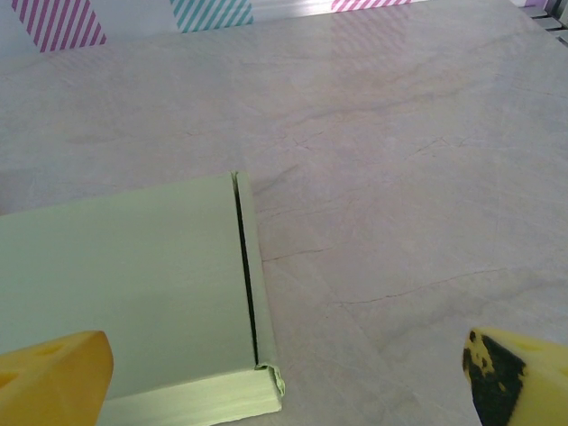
<question>Is the point at (69,317) or is the point at (74,58) the farther one from the camera?</question>
<answer>The point at (74,58) is further away.</answer>
<question>Find the distance between the point at (133,178) and the camera. Roughly is fine.</question>
<answer>25 centimeters from the camera.</answer>
<question>Need depth of the point at (130,180) from the camera. Roughly is fine.</question>
<answer>25 centimeters from the camera.</answer>
